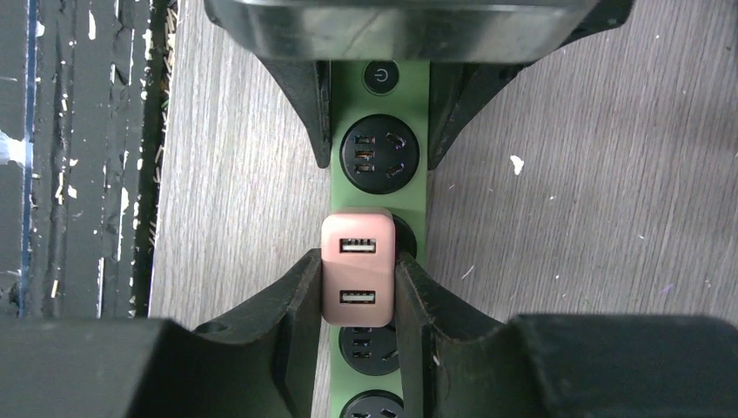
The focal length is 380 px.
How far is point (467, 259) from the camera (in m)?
0.210
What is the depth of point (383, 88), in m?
0.170
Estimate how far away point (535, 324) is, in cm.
3.3
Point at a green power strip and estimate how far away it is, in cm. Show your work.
Pixel: (357, 104)
Edge pixels: (331, 161), (426, 162)
Size in pixels = sqrt((426 - 331)**2 + (162 - 161)**2) = 95 px
Actual size ~ 4.4 cm
Depth = focal length * actual size / size in pixels = 380 * 4.4 / 95 = 17.6 cm
